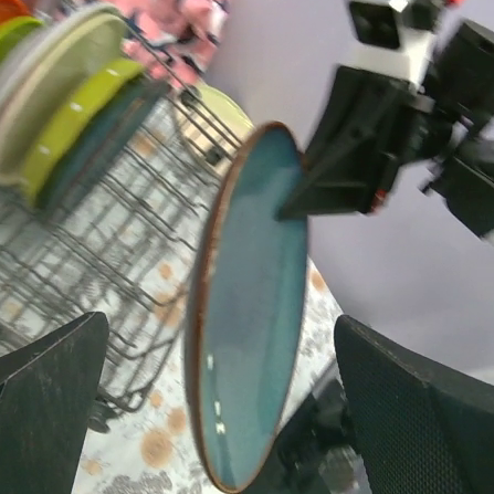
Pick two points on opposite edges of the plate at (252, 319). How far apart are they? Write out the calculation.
True size: about 19.1 cm
Opposite edges: (222, 490), (268, 123)
Size in the image = sqrt((268 - 222)^2 + (490 - 123)^2) = 370 px
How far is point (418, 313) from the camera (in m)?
0.816
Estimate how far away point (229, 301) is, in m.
0.251
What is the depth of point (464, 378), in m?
0.088
